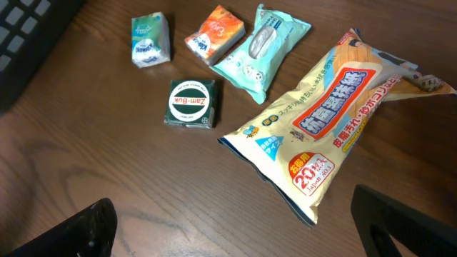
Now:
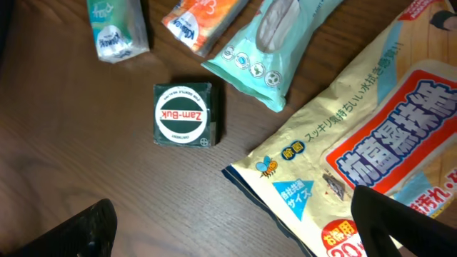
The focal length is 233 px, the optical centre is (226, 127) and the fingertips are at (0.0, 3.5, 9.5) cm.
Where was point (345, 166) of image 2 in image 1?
[304, 124]
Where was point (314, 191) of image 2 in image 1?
[284, 141]
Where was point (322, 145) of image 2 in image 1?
[290, 116]
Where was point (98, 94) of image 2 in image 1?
[121, 90]
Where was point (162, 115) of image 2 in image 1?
[174, 100]
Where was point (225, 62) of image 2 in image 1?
[226, 65]
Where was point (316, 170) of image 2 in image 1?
[286, 130]
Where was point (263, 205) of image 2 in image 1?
[246, 161]
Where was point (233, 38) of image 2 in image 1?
[233, 51]
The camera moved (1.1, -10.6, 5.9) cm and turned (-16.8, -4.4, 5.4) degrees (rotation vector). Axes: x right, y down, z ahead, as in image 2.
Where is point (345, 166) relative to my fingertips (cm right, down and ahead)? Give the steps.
In image 1: (304, 124)
Lens distortion: small
With the camera's turn undone = (304, 124) rotated by (16.8, 4.4, -5.4) degrees = (325, 43)
Shift in y = 43 − 166 = -123 px
Pixels from centre = 43 − 127 = -84 px
Depth = (focal length × move down − pixels from centre × move ahead) / shift = (233 × (-10.6) − (-84) × 5.9) / (-123) = (-2469.8 − (-495.6)) / (-123) = -1974.2 / (-123) = 16.1 cm
Right of the camera = (x − centre x) × depth / focal length = (345 − 226) × 16.1 / 233 = 8.2 cm
Down from the camera = (y − centre y) × depth / focal length = (166 − 127) × 16.1 / 233 = 2.7 cm
From the fingertips = (right, down, depth) − fingertips = (8.2, 2.7, 16.1) − (0.0, 3.5, 9.5) = (8.2, -0.8, 6.6) cm
Between the fingers? no
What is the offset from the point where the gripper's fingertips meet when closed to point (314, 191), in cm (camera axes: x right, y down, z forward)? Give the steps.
In image 1: (284, 141)
Lens distortion: small
With the camera's turn undone = (284, 141) rotated by (16.8, 4.4, -5.4) degrees = (303, 64)
Shift in y = 64 − 191 = -127 px
Pixels from centre = 64 − 127 = -63 px
Depth = (focal length × move down − pixels from centre × move ahead) / shift = (233 × (-10.6) − (-63) × 5.9) / (-127) = (-2469.8 − (-371.7)) / (-127) = -2098.1 / (-127) = 16.5 cm
Right of the camera = (x − centre x) × depth / focal length = (314 − 226) × 16.5 / 233 = 6.2 cm
Down from the camera = (y − centre y) × depth / focal length = (191 − 127) × 16.5 / 233 = 4.5 cm
From the fingertips = (right, down, depth) − fingertips = (6.2, 4.5, 16.5) − (0.0, 3.5, 9.5) = (6.2, 1.0, 7.0) cm
Between the fingers? no
